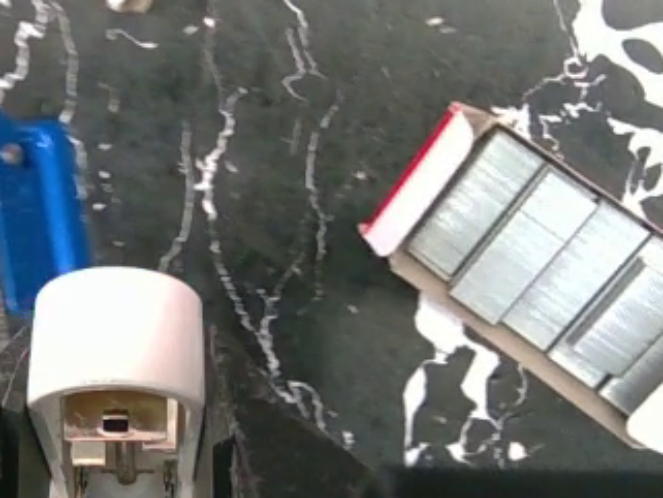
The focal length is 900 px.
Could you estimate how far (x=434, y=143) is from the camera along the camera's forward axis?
0.649 feet

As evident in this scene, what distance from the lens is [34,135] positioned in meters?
0.231

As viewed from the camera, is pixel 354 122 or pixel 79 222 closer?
pixel 354 122

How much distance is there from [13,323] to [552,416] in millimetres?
136

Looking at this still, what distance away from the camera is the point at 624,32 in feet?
0.647

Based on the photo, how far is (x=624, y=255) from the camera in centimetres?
19.9

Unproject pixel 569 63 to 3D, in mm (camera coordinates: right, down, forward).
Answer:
(49, -39, 201)

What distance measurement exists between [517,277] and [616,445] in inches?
1.89

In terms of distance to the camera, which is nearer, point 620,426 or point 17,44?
point 620,426

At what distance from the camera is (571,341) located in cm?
20.6

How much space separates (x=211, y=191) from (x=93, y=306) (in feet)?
0.381

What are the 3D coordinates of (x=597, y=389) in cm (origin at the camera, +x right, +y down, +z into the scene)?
(5.7, 3.1, 20.9)

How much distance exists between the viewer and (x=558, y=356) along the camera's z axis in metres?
0.208

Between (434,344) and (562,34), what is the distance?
76 mm

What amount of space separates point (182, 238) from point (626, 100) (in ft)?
0.362

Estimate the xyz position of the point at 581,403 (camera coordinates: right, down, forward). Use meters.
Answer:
(0.053, 0.034, 0.206)

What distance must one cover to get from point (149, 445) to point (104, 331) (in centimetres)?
2.0

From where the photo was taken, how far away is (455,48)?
8.12 inches

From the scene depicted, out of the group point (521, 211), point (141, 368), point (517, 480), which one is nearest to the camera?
point (517, 480)

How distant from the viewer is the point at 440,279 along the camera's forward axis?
0.213 meters

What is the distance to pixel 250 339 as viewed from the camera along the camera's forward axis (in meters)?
0.237

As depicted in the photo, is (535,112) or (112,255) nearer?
(535,112)

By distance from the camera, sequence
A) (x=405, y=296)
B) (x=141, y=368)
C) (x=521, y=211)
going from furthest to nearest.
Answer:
(x=405, y=296) > (x=521, y=211) > (x=141, y=368)
